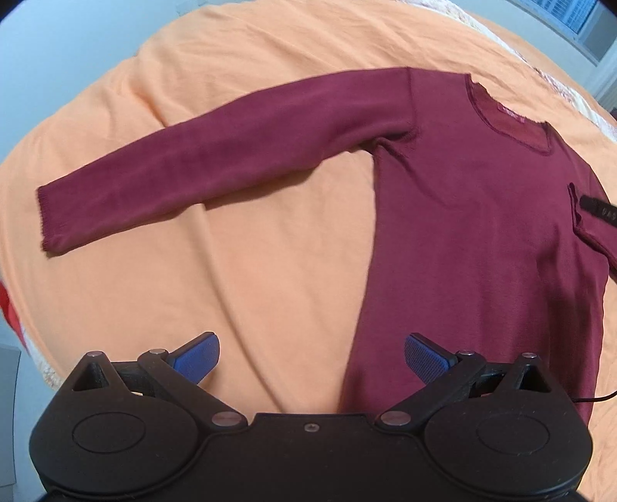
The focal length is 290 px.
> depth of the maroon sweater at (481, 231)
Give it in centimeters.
28.0 centimeters.
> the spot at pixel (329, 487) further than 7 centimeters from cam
No.
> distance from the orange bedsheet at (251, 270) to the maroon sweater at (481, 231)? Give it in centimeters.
24.5 centimeters.
